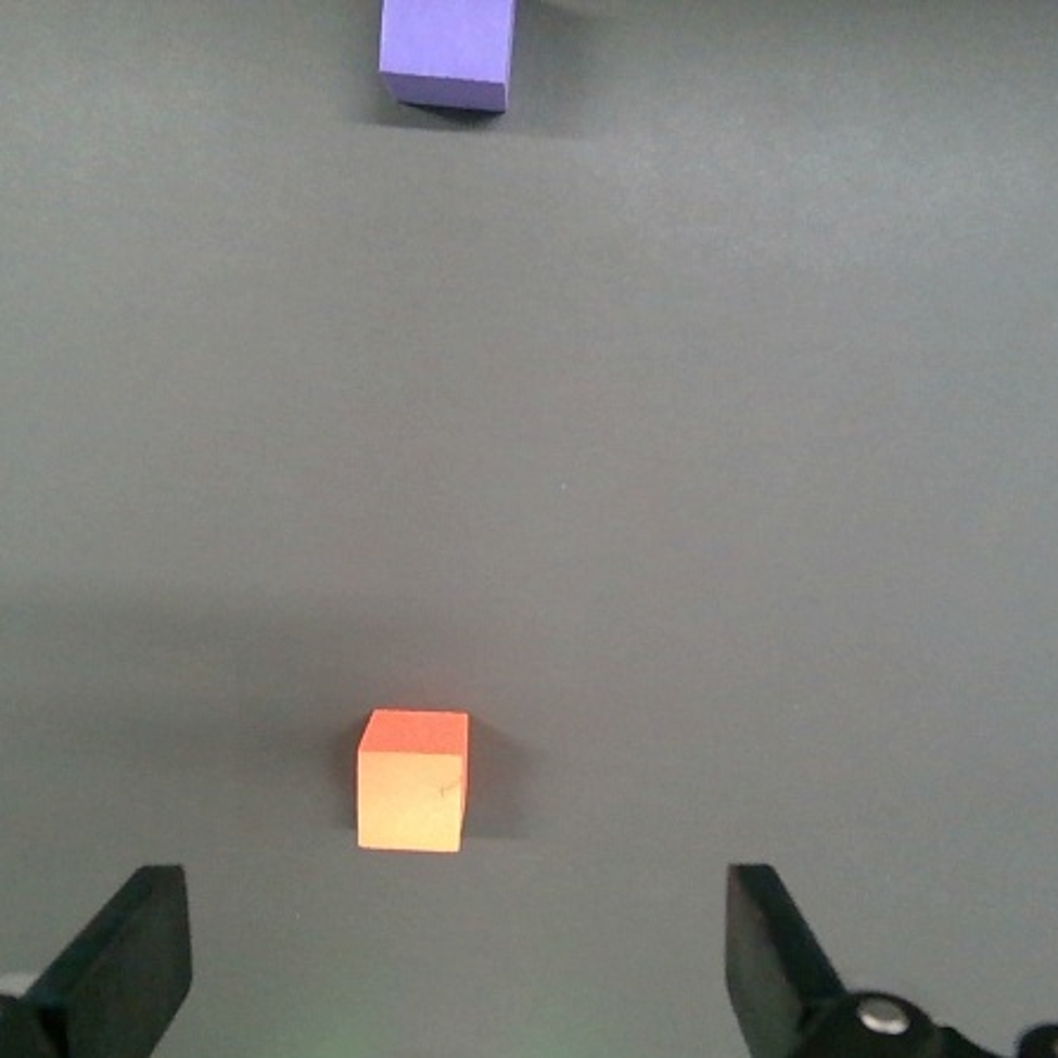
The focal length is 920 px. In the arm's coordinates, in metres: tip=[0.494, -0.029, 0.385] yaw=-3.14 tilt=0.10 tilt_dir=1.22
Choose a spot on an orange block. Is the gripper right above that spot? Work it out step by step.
Orange block: at (411, 757)
Going straight down, the gripper lands at: (497, 536)
Offset right in the image: about -0.049 m
Offset up in the image: about -0.120 m
Image right, in the arm's axes = (cos(yaw), sin(yaw)) = (cos(-3.14), sin(-3.14)) = (-1.000, -0.002)
Image up, in the arm's axes = (-sin(yaw), cos(yaw)) = (0.002, -1.000)
Move = offset right * image right + offset up * image up = -0.049 * (-1.000, -0.002) + (-0.120) * (0.002, -1.000) = (0.049, 0.120) m
Target = tip + move = (0.494, -0.029) + (0.049, 0.120) = (0.543, 0.091) m
Length of the move = sqrt(0.049^2 + 0.120^2) = 0.130 m
Lined up (within 0.02 m)? 0.130 >= 0.02, so no
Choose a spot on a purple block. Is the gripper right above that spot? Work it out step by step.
Purple block: at (442, 53)
Going straight down, the gripper lands at: (497, 536)
Offset right in the image: about -0.023 m
Offset up in the image: about 0.245 m
Image right, in the arm's axes = (cos(yaw), sin(yaw)) = (cos(-3.14), sin(-3.14)) = (-1.000, -0.002)
Image up, in the arm's axes = (-sin(yaw), cos(yaw)) = (0.002, -1.000)
Move = offset right * image right + offset up * image up = -0.023 * (-1.000, -0.002) + 0.245 * (0.002, -1.000) = (0.023, -0.245) m
Target = tip + move = (0.494, -0.029) + (0.023, -0.245) = (0.517, -0.274) m
Length of the move = sqrt(0.023^2 + (-0.245)^2) = 0.246 m
Lined up (within 0.02 m)? 0.246 >= 0.02, so no
